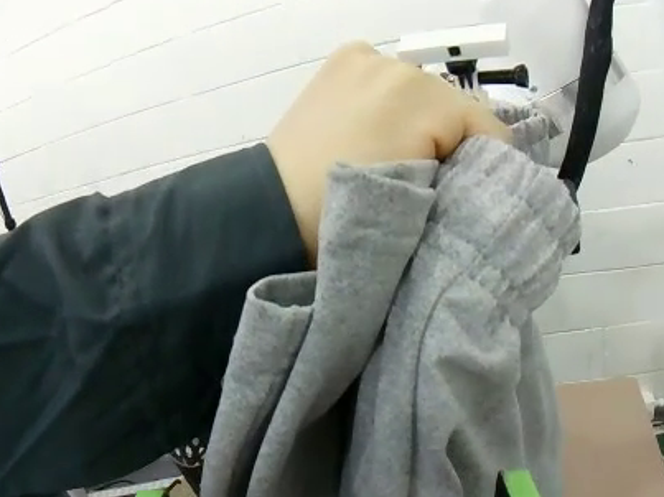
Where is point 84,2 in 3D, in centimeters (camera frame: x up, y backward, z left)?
(82.3, -171.8, 78.1)

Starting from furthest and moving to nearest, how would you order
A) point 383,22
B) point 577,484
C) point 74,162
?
point 74,162
point 383,22
point 577,484

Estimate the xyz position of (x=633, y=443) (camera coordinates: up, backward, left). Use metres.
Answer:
(-0.236, -0.663, -0.389)

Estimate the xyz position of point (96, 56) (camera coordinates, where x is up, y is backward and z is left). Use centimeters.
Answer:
(64.2, -177.5, 75.1)

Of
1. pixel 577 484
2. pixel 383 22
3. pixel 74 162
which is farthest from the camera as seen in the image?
pixel 74 162

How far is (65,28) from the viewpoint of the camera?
1.761 meters

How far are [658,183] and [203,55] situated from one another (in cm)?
137.8

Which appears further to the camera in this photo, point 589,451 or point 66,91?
point 66,91

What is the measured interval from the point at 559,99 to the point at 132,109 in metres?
1.627

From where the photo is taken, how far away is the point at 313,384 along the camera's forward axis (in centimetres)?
15.7

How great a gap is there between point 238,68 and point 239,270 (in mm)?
1611

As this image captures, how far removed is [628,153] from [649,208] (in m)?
0.169

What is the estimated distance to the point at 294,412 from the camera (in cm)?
15.6

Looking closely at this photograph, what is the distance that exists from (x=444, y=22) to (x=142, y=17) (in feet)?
2.979

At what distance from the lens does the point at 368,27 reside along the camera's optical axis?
62.77 inches

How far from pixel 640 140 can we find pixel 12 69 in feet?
6.698

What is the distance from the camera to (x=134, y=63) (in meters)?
1.755

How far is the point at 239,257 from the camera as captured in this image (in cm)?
20.2

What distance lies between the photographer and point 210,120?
1.762m

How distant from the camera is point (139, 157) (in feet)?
6.066

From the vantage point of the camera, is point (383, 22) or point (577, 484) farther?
point (383, 22)

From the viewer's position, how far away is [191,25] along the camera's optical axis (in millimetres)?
1683
